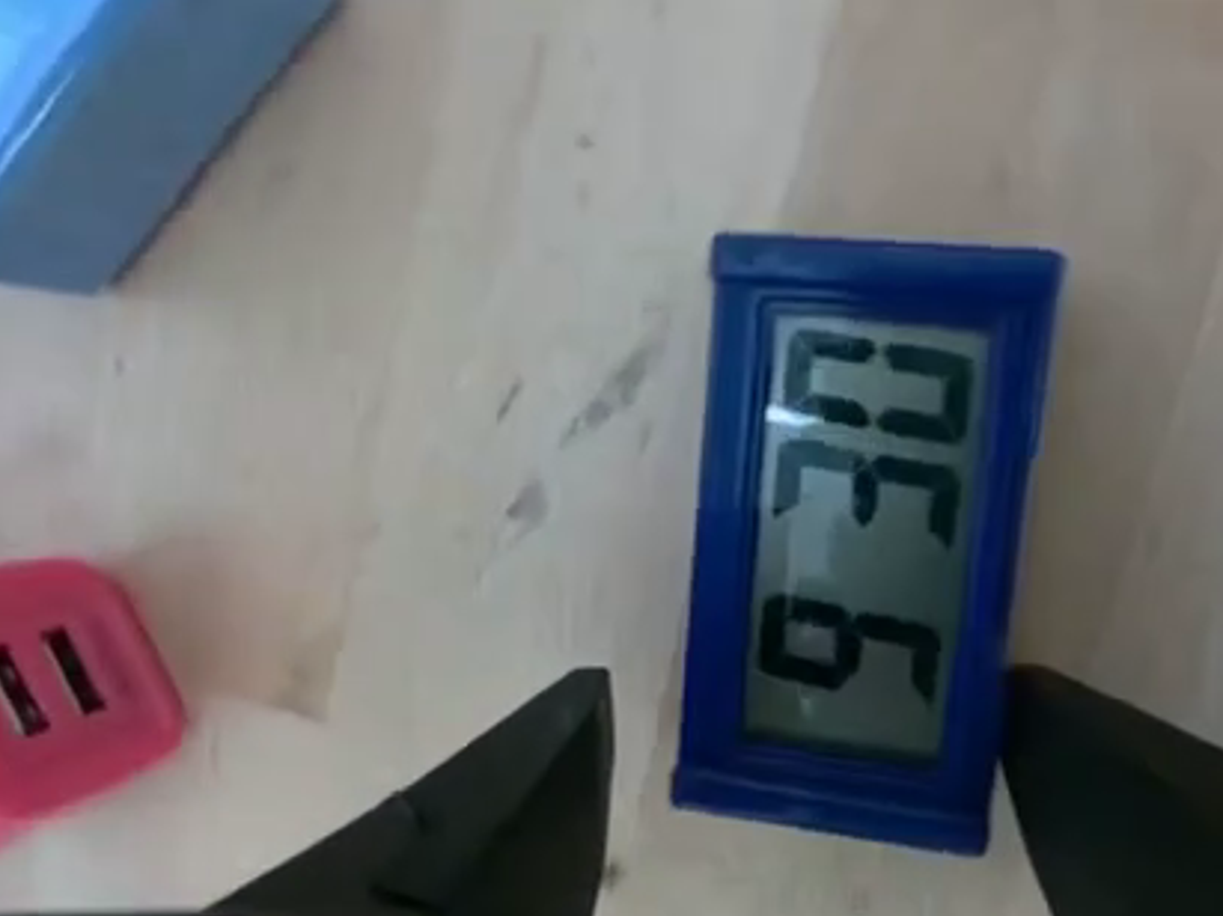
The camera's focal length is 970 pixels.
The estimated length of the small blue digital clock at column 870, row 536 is 6 cm.
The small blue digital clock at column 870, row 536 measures 3 cm across.
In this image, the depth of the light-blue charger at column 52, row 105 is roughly 11 cm.
